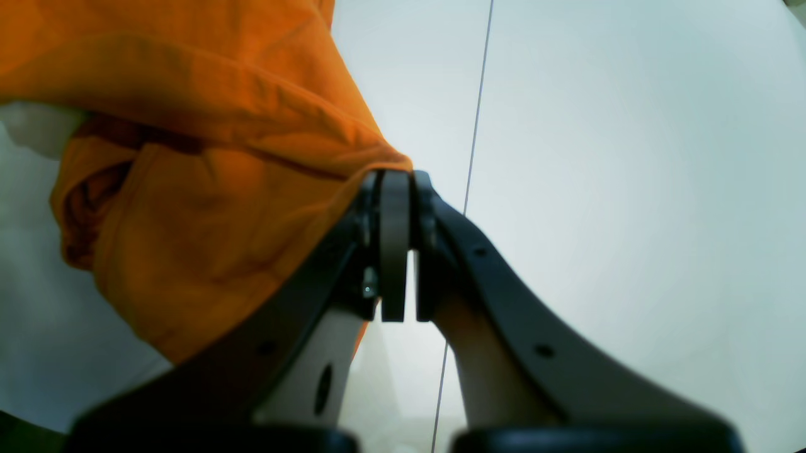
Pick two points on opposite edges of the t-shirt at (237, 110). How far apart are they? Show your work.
Actual size ≈ 16.4 cm
Opposite edges: (50, 200), (343, 60)
Size in pixels = sqrt((343 - 50)^2 + (200 - 60)^2) = 325 px
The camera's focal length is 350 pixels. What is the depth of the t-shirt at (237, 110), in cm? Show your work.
Distance from the camera = focal length * actual size / size in pixels = 350 * 16.4 / 325 = 17.7 cm
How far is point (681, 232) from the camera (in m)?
0.269
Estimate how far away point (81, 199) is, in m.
0.177
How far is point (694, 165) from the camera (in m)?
0.274
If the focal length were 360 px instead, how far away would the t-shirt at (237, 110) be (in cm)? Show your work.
Distance from the camera = focal length * actual size / size in pixels = 360 * 16.4 / 325 = 18.2 cm
